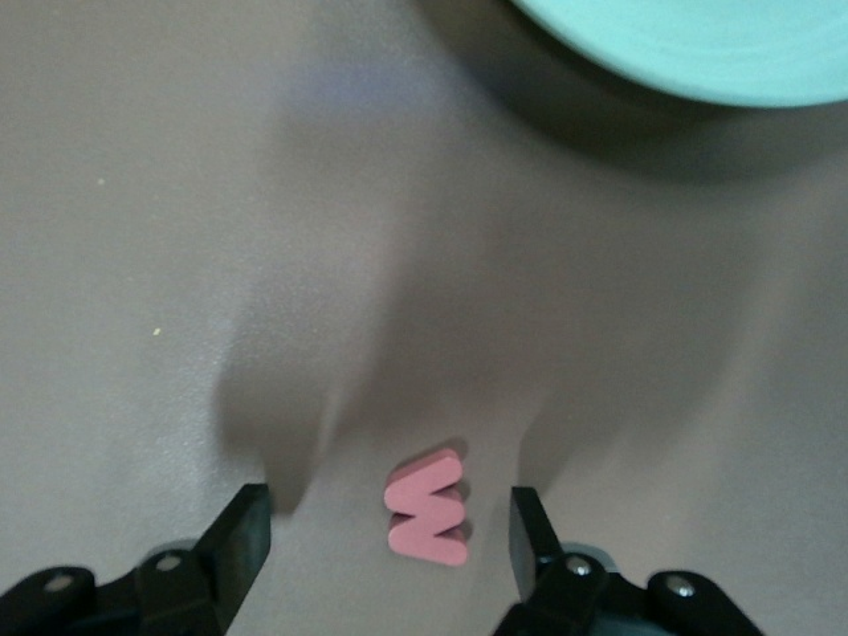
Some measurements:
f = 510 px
How far does the blue plate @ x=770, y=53 sit from the gripper fingertips in meters? Format: JSON
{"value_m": 0.168}
